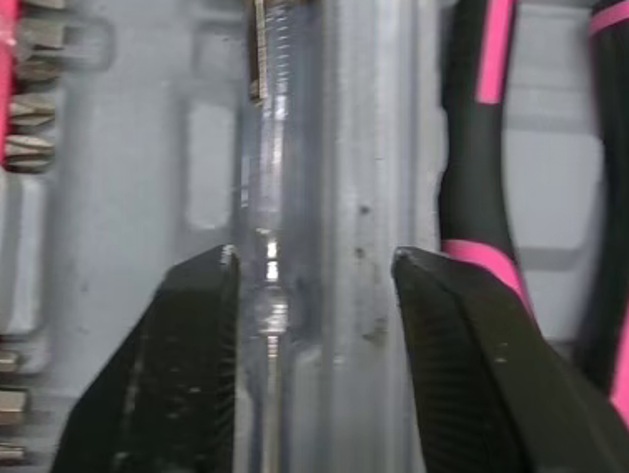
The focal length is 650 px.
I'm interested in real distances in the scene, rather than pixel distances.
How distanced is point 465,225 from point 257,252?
0.133 feet

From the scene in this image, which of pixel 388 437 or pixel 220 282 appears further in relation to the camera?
pixel 388 437

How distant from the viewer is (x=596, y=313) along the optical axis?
0.136 meters

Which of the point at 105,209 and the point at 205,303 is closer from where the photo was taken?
the point at 205,303

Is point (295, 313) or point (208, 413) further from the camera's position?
point (295, 313)

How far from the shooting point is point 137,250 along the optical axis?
123mm

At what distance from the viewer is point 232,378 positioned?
0.247ft

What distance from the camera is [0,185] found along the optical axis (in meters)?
0.111

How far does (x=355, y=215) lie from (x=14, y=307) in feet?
0.208

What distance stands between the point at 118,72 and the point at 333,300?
0.063m

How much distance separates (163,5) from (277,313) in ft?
0.221

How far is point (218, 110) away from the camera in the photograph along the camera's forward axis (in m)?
0.128

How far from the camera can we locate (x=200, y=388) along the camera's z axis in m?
0.065

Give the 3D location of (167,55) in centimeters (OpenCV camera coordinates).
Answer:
(-3.0, -3.7, 12.9)

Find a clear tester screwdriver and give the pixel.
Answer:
(272, 145)

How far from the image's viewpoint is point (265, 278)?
0.406ft

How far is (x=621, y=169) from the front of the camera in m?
0.139

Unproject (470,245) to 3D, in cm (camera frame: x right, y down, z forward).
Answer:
(3.0, 0.2, 12.6)
